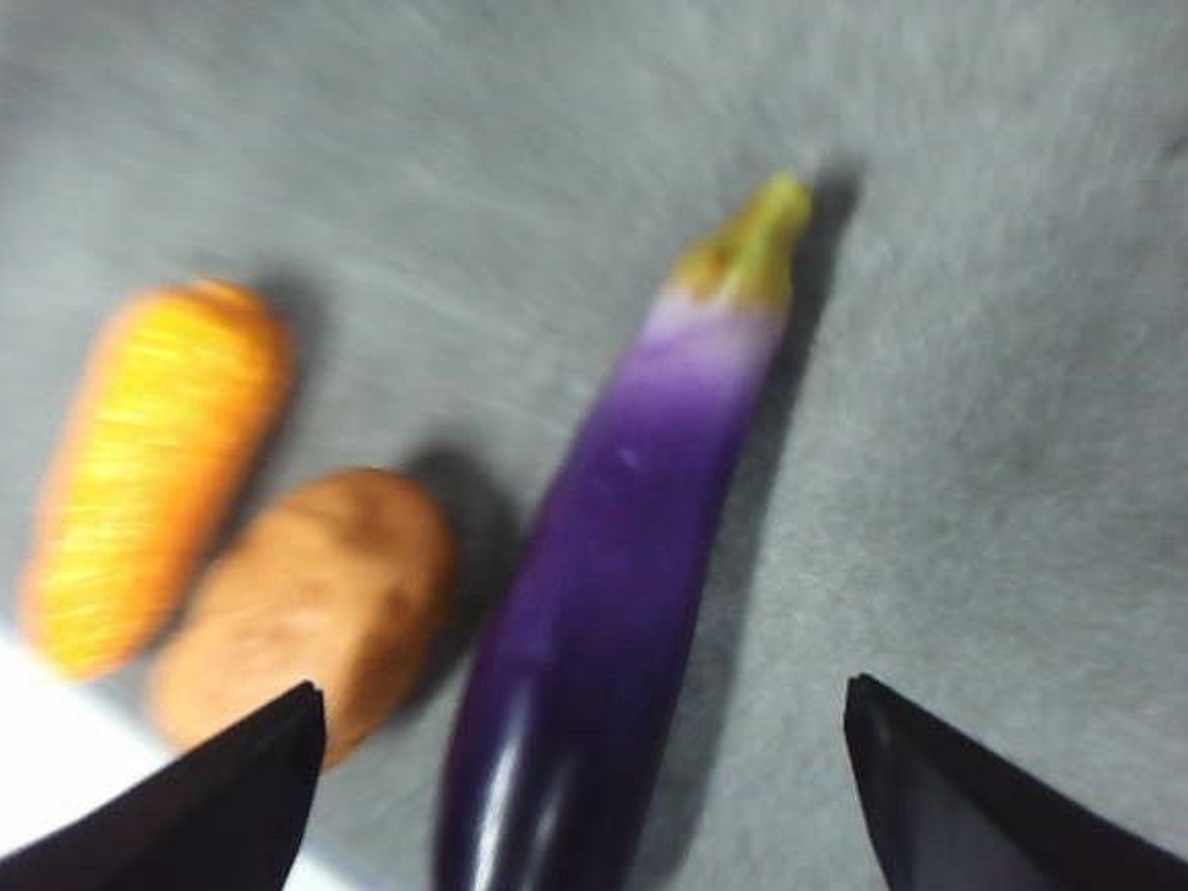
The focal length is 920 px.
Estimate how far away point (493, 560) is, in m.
0.265
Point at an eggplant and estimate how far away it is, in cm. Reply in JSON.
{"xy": [561, 726], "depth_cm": 19.2}
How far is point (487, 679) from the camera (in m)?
0.203
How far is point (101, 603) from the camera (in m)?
0.280
